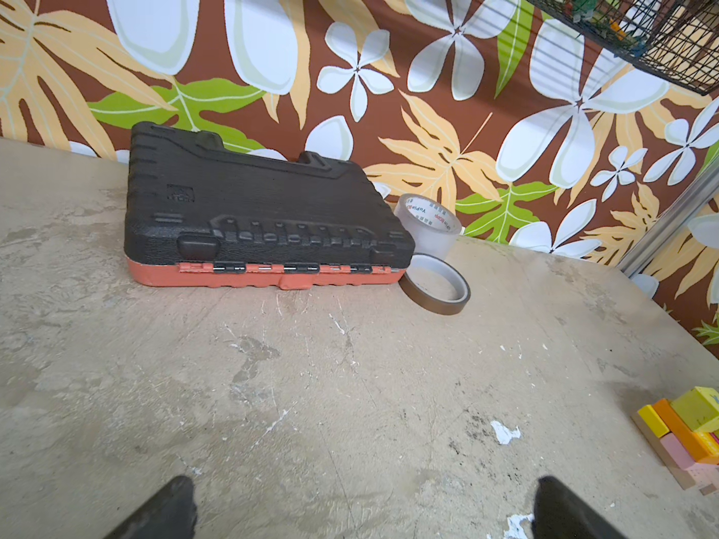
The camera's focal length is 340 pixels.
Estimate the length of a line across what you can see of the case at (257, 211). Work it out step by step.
Actual size ~ 25.4 cm
Edge pixels: (127, 202), (399, 221)
Size in the image = sqrt((399 - 127)**2 + (221 - 202)**2) = 273 px
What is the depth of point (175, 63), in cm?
37.6
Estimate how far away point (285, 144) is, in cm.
45.7
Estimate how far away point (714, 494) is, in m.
0.341
